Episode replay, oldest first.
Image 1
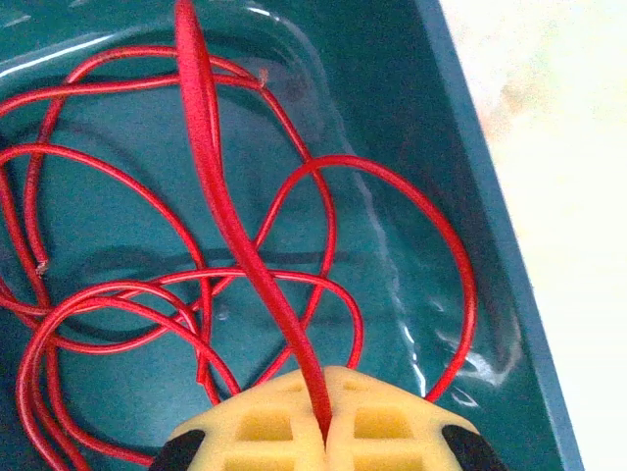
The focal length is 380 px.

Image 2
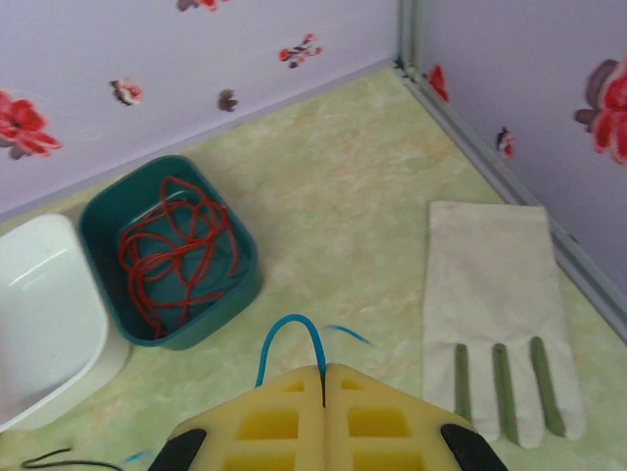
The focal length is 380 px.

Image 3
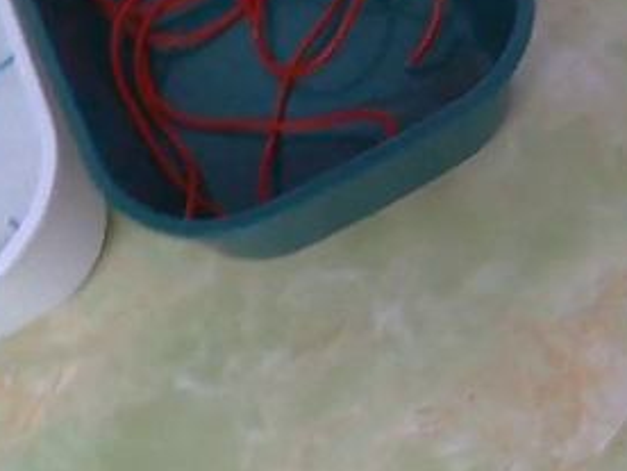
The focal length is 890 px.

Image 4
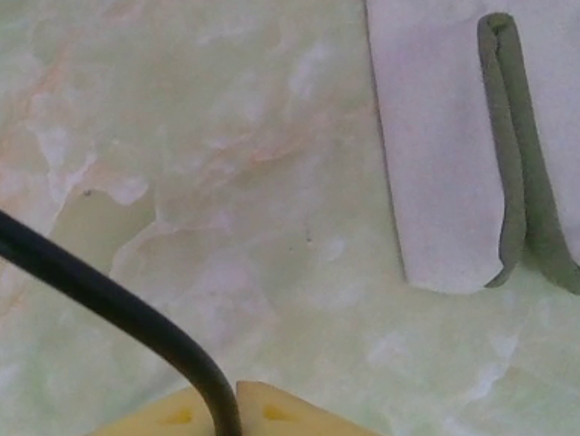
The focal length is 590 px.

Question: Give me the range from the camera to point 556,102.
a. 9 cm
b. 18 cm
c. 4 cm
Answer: b.

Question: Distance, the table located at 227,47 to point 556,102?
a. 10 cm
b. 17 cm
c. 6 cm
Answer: a.

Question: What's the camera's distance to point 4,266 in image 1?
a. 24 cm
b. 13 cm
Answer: b.

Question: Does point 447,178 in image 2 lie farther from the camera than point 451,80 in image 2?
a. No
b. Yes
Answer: a.

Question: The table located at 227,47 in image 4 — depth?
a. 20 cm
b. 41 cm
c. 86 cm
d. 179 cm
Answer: a.

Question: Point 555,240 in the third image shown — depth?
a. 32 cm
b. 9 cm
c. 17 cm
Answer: a.

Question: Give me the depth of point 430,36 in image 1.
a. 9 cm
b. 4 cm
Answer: a.

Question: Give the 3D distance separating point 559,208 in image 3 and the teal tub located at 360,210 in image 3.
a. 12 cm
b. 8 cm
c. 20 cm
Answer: b.

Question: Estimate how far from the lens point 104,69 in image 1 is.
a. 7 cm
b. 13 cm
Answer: b.

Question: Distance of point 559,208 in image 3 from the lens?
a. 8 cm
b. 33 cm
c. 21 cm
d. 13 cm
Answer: b.

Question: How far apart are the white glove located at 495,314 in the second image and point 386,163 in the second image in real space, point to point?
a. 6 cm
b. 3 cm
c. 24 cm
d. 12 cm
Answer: c.

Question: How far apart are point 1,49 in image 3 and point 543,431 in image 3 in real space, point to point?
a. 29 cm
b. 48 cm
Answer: a.

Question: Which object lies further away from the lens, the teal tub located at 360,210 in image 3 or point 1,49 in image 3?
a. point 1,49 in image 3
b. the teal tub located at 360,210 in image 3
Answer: a.

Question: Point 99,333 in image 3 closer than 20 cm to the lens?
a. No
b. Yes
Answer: a.

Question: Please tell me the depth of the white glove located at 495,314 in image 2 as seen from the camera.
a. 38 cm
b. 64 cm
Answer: a.

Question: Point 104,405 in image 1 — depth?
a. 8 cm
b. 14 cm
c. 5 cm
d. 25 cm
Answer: b.

